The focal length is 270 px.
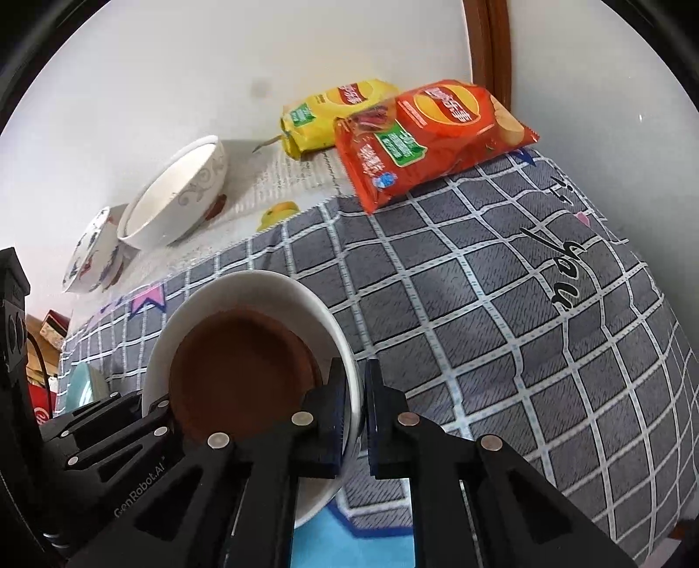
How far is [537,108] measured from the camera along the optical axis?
10.88 inches

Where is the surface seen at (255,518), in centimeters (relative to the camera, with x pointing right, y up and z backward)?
(-2.1, -4.7, -4.0)

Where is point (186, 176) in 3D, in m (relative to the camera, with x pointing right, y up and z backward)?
(-0.271, 0.197, -0.341)

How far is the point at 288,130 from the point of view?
0.869 feet

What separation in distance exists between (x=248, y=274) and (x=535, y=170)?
281mm

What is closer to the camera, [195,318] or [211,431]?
[211,431]

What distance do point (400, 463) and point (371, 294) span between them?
0.13 metres

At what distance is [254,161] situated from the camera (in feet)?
1.13

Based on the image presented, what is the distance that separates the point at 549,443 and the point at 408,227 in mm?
192

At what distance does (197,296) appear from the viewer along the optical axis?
129mm

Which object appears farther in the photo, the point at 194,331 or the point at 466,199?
the point at 466,199

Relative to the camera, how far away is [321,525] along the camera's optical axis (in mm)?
126

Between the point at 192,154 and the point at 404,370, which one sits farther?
the point at 192,154

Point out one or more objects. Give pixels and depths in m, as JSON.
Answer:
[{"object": "brown dish", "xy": [240, 376], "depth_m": 0.116}]

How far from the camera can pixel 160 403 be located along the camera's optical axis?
0.10 meters

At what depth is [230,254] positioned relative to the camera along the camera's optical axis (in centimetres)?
24.8

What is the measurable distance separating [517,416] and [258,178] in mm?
369

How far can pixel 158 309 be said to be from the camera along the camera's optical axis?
0.25m
